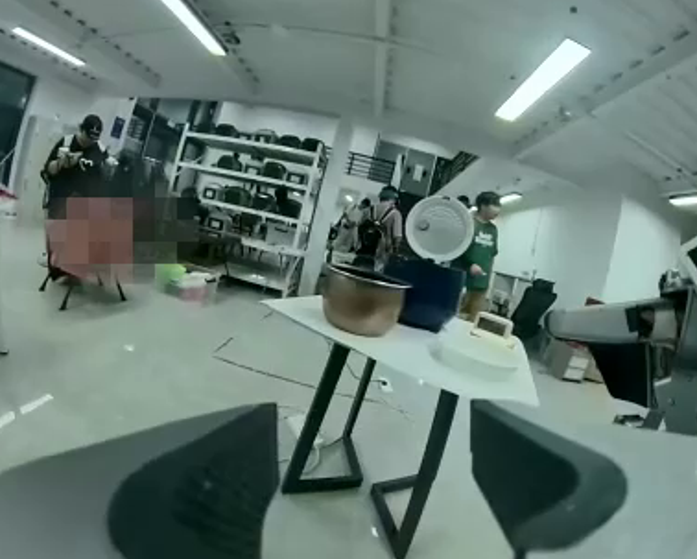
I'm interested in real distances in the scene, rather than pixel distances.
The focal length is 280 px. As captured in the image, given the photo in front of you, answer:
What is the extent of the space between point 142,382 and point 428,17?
3.201m

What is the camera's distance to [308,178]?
3.252 m

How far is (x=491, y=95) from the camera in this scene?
2.462 m

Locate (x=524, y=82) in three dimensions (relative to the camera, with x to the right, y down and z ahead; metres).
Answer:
(1.305, -1.503, 1.580)

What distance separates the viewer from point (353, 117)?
11.642 ft

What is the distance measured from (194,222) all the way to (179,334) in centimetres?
151.0

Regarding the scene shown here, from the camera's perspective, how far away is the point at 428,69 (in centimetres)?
239.4

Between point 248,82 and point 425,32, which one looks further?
point 248,82

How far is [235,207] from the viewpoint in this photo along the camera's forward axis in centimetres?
332.0

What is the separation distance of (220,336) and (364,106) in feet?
11.251

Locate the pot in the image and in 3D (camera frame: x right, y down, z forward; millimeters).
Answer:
(364, 299), at (34, 45, 608)

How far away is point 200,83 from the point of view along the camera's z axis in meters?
3.591

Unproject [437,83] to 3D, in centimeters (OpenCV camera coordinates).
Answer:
(96.3, -219.4, 260.6)

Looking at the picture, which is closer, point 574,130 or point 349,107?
point 574,130

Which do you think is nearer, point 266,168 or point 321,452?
point 321,452

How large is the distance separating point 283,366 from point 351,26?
2.963m

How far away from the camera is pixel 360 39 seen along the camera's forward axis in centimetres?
209.4

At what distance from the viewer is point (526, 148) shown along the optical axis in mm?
3052
